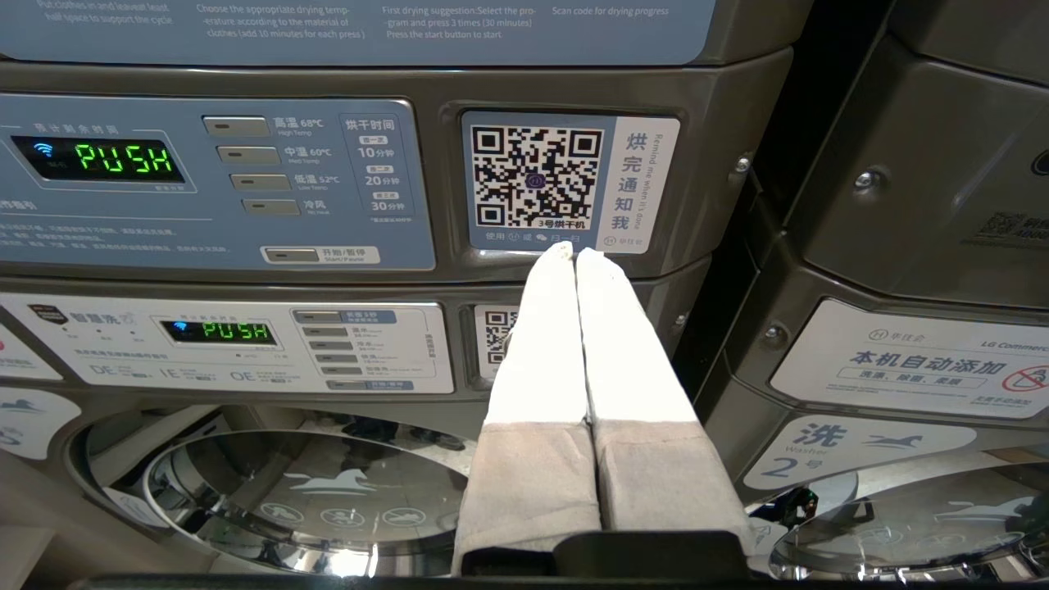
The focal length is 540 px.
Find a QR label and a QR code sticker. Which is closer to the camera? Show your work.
QR label: at (493, 316), depth ≈ 34.6 cm
QR code sticker: at (537, 162), depth ≈ 25.6 cm
Comparison: 25.6 < 34.6
Closer: QR code sticker
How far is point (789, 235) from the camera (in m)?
0.350
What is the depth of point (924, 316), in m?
0.329
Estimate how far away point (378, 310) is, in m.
0.331
